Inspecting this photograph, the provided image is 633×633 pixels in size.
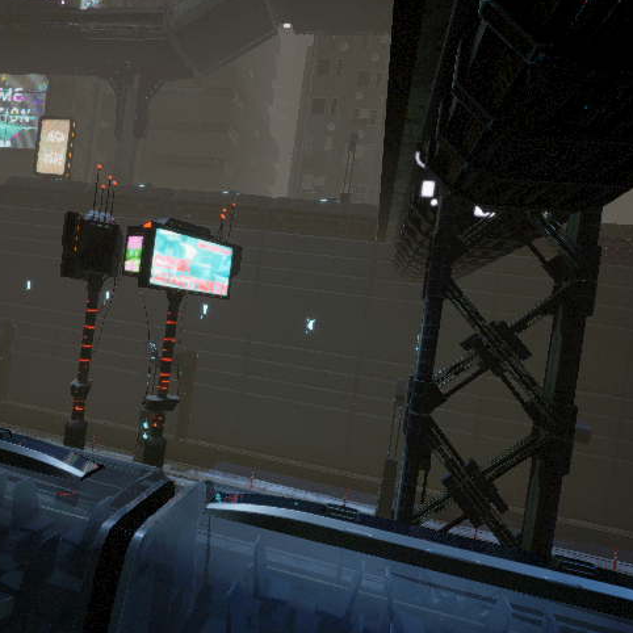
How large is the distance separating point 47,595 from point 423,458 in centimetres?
746

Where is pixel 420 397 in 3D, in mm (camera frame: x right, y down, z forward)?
(2038, 1604, 8545)

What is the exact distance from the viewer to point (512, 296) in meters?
21.1

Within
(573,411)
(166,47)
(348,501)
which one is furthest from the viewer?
(166,47)

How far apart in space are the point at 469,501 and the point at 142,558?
6.88m

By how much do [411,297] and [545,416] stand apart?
13.4 metres

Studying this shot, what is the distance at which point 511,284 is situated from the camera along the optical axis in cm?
2107

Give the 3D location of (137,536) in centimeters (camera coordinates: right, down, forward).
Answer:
(-226, 276, 508)

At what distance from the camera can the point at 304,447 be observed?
22.4 metres

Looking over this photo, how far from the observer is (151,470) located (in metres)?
10.5

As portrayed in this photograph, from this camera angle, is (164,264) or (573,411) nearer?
(573,411)

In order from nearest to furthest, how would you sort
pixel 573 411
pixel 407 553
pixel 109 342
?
1. pixel 407 553
2. pixel 573 411
3. pixel 109 342

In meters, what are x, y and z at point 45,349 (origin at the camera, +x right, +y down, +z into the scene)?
(-16.47, 2.02, 24.15)

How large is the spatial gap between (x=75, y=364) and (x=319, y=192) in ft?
68.5

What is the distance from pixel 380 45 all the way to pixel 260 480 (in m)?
33.0

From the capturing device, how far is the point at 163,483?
6.52 m

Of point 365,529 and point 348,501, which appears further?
point 348,501

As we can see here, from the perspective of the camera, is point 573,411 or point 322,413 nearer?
point 573,411

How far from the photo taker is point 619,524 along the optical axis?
20.5m

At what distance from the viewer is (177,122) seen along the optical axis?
36.2m

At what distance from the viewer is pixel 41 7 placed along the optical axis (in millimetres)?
25359

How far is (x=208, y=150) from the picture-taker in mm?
34345

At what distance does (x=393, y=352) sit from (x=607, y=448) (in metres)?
10.4
